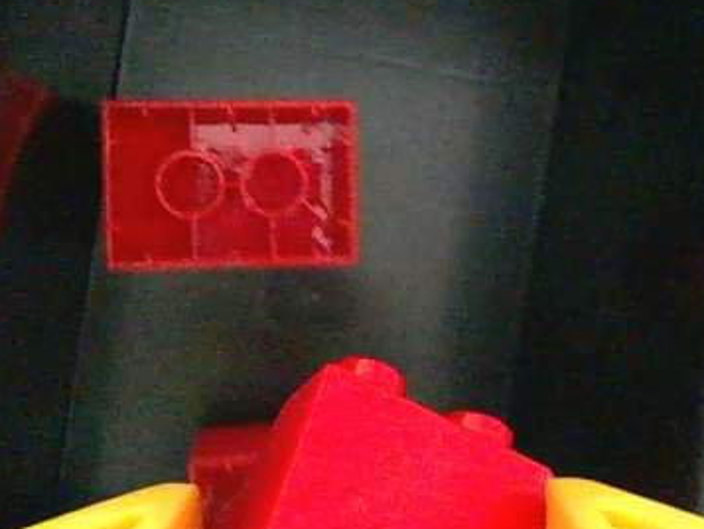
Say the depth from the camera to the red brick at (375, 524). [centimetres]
8.2 cm
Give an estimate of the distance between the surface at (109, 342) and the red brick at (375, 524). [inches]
4.1 in
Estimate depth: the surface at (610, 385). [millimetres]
137 mm
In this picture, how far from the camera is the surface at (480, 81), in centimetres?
17.5 cm
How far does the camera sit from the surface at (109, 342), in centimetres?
17.0 cm
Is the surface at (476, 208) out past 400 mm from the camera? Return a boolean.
false
